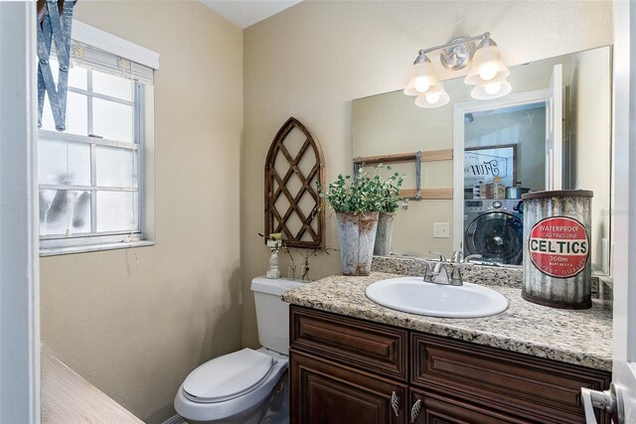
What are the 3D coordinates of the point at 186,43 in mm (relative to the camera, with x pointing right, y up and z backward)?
(-780, 1001, -1885)

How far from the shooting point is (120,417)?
0.67m

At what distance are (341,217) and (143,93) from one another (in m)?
1.30

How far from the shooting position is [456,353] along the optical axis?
955 mm

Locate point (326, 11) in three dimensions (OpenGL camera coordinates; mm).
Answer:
(49, 1176, -1864)

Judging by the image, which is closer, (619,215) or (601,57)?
(619,215)

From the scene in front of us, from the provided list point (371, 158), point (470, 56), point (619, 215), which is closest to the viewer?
point (619, 215)

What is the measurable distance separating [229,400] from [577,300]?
138 centimetres

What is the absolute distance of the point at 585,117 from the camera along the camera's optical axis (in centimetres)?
122

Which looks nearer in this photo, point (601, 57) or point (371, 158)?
point (601, 57)

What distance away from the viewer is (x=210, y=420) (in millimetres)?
1320

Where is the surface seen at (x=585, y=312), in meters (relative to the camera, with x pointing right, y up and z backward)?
(0.89, -0.33, -1.06)

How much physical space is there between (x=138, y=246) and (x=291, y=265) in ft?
2.87

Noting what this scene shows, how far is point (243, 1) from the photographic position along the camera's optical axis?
1951mm

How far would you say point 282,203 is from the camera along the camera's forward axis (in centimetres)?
208

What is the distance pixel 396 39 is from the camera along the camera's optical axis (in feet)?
5.40

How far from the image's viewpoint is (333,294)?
1.29m

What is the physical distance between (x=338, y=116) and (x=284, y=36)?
0.69 metres

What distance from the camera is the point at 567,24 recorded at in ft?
4.16

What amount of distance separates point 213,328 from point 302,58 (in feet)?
5.91

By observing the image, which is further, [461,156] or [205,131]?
[205,131]

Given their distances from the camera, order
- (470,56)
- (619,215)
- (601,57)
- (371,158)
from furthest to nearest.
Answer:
1. (371,158)
2. (470,56)
3. (601,57)
4. (619,215)

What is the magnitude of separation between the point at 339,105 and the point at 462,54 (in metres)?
0.67
